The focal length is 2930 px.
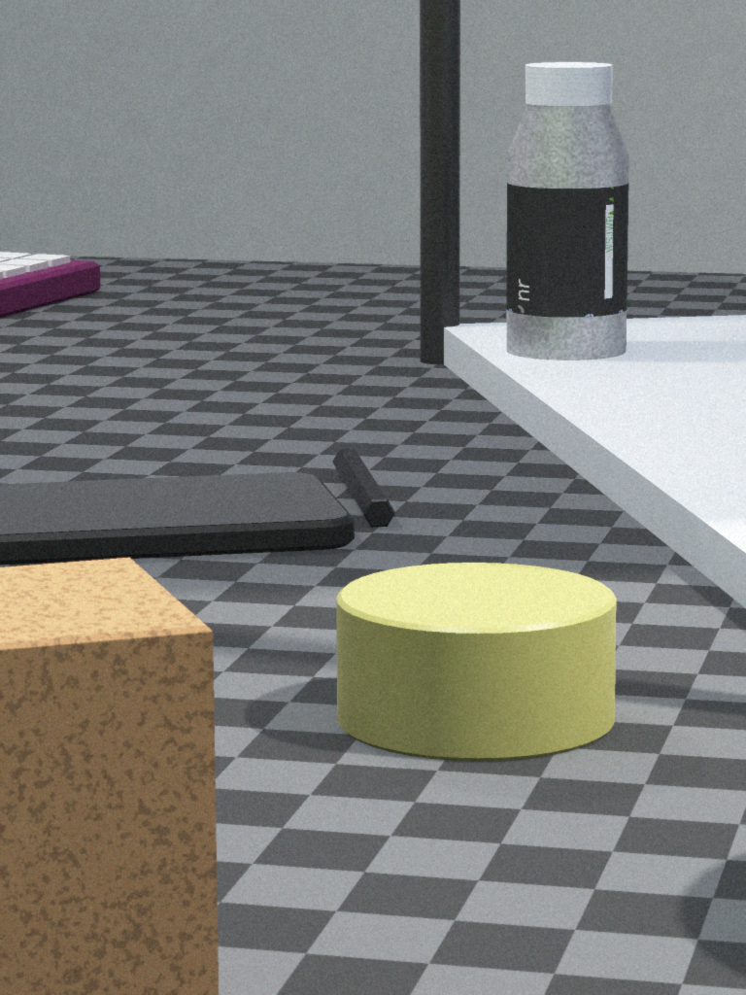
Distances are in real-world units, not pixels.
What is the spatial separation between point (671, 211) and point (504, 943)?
2642 mm

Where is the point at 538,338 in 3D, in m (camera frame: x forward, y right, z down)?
(1.016, 0.057, -0.055)

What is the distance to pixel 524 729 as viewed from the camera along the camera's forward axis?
60.2cm

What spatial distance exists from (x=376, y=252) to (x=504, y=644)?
272.0cm

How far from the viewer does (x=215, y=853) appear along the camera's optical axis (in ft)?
1.404

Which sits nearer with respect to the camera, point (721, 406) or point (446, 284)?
point (721, 406)

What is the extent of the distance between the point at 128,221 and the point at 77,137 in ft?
0.395

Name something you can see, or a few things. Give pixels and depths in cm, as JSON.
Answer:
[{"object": "bottle", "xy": [567, 218], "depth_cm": 100.4}]

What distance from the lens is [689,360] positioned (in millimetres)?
1012

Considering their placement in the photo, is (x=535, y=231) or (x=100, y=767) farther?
(x=535, y=231)

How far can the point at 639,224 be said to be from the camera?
10.238 feet

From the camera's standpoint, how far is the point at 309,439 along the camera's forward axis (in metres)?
0.948

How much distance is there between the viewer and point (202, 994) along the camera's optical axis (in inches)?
17.00

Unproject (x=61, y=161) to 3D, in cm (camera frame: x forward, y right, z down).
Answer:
(351.0, -37.3, -40.2)

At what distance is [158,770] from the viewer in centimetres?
42.3

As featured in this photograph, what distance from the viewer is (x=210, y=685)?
1.387ft
